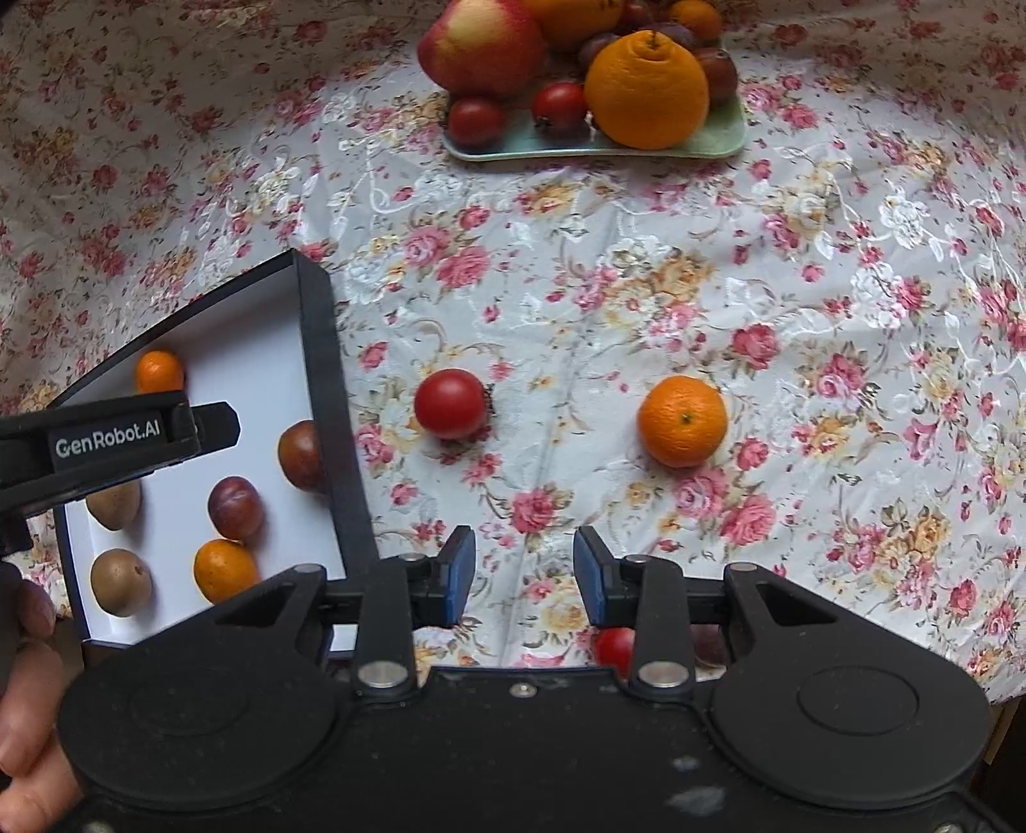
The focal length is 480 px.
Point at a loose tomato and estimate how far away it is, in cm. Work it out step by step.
Pixel: (449, 404)
Opposite edges: (413, 408), (491, 401)
Size in the image = √((491 - 413)² + (408 - 401)²) = 78 px
True size ≈ 3.6 cm
Distance = focal length · true size / size in the image = 480 · 3.6 / 78 = 22.2 cm
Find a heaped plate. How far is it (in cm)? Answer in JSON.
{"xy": [724, 138], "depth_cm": 22.8}
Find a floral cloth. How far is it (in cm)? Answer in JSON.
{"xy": [640, 289], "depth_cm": 23.0}
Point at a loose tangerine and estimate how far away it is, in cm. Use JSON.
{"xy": [681, 420], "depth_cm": 19.2}
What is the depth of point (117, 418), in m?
0.084
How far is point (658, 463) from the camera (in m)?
0.220
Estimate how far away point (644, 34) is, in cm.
17.4
